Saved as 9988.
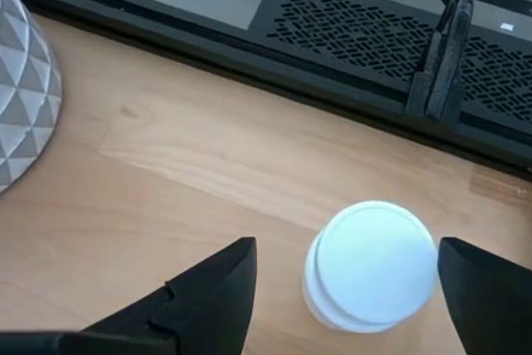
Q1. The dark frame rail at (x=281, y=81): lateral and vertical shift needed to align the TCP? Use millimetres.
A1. Left by 24 mm, then up by 35 mm

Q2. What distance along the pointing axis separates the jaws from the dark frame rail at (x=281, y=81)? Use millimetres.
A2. 110 mm

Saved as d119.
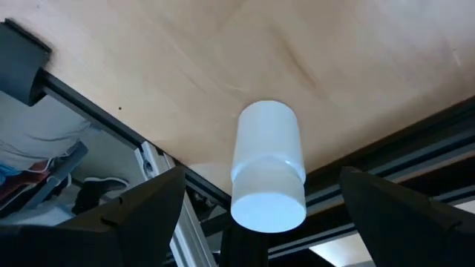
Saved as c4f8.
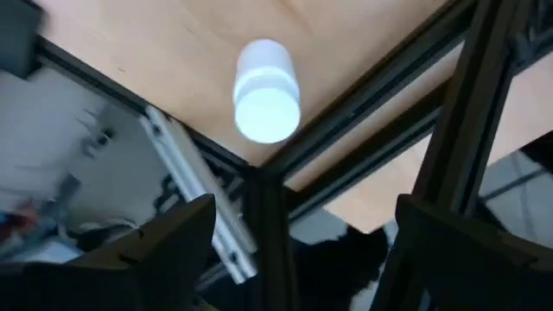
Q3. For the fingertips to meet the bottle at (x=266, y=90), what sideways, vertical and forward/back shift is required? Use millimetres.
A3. Left by 17 mm, then up by 36 mm, then forward by 61 mm

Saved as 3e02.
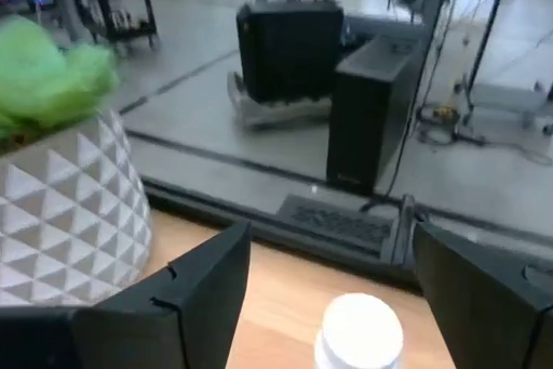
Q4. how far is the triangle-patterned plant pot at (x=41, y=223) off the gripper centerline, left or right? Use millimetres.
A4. Left by 144 mm

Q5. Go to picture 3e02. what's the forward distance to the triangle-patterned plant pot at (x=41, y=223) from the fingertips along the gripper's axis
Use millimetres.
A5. 65 mm

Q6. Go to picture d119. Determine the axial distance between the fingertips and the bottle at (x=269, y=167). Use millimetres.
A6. 15 mm

